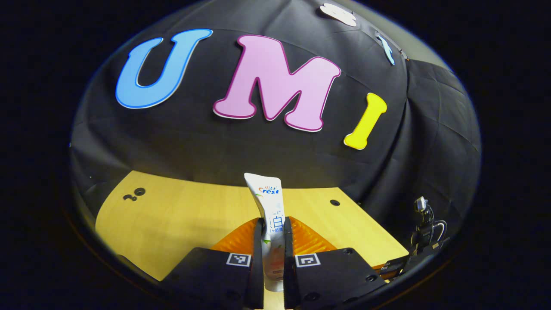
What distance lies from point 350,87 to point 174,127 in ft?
2.058

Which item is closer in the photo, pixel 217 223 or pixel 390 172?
pixel 217 223

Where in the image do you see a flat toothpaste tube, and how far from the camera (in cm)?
(270, 211), 12.6 cm

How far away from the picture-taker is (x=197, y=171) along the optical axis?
0.454 metres

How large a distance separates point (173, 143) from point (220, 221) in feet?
1.055

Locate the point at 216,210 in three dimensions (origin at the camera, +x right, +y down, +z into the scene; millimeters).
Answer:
(-194, 194, 391)

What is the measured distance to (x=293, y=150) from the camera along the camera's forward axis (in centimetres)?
48.4

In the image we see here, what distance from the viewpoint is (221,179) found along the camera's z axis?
19.70 inches

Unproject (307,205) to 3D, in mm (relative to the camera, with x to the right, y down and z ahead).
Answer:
(132, 224, 529)

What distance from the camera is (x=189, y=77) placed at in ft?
0.853

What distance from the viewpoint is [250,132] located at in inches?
16.16

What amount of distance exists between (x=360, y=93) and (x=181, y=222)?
32.09 inches

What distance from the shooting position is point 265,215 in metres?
0.121

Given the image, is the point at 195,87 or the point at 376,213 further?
the point at 376,213

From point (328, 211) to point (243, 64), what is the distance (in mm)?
674

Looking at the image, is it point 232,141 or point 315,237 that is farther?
point 232,141

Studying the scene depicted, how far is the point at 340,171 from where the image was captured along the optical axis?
0.611 m

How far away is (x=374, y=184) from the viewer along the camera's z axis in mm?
755
